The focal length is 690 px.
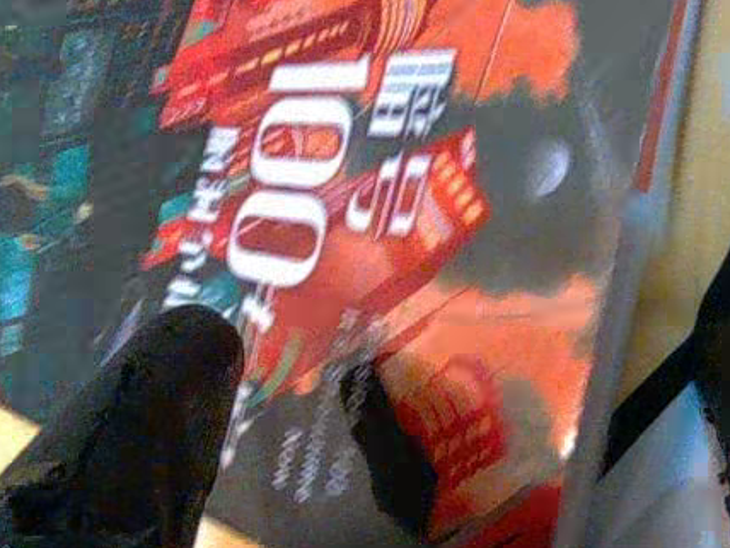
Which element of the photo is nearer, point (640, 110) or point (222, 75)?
point (640, 110)

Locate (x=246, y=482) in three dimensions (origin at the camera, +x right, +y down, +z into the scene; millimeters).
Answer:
(-21, 37, 124)

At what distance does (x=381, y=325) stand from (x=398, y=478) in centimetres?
2.4

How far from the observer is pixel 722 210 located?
0.096 metres

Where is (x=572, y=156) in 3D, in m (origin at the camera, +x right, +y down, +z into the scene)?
(0.029, -0.017, 0.095)

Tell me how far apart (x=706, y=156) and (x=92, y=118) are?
143 millimetres

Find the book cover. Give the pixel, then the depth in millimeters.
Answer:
(336, 215), 122 millimeters

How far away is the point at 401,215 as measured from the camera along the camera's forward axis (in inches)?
4.42

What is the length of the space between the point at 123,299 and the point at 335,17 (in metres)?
0.077

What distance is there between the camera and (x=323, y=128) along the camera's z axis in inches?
5.02

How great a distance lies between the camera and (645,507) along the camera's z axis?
0.093 meters

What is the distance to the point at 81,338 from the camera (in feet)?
0.540

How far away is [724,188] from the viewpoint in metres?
0.096

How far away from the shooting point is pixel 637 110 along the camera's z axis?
9.1 cm

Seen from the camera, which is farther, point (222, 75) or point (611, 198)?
point (222, 75)

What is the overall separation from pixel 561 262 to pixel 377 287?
3.2cm

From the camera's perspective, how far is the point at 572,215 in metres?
0.094

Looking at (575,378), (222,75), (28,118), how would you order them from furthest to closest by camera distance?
1. (28,118)
2. (222,75)
3. (575,378)
